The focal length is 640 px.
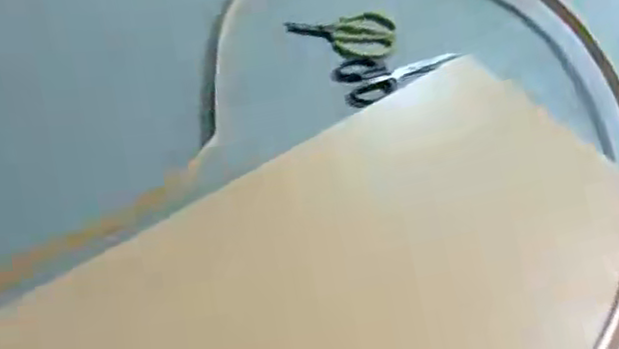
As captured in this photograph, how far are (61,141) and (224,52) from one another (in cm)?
79.3

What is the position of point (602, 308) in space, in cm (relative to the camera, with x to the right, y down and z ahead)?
(27.4, 12.5, 60.0)

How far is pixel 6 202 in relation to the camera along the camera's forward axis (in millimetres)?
1434

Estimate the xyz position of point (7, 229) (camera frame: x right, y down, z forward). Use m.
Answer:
(-0.680, 0.124, 1.410)

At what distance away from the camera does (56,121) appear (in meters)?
1.556

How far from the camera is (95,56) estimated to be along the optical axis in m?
1.634

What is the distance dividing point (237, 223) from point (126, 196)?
108.0cm

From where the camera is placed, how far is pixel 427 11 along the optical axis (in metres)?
1.104

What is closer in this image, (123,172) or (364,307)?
(364,307)

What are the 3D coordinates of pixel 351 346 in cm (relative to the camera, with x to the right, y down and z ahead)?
(4.5, 18.3, 67.1)

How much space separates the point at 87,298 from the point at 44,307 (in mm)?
41

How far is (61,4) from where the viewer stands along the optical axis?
1.557 metres

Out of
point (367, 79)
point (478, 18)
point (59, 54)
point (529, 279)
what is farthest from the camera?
point (59, 54)

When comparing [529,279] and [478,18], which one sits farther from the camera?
[478,18]

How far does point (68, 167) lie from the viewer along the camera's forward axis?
1.564m

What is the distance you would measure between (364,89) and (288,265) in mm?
343

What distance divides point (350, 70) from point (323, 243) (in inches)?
13.20

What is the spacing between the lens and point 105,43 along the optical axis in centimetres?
165.9

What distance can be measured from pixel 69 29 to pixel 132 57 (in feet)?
0.602

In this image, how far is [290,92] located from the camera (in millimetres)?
947

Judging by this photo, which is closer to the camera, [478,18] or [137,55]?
[478,18]

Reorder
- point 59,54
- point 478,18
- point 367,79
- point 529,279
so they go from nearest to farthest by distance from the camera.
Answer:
point 529,279 → point 367,79 → point 478,18 → point 59,54

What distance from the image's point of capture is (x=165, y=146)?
5.809ft
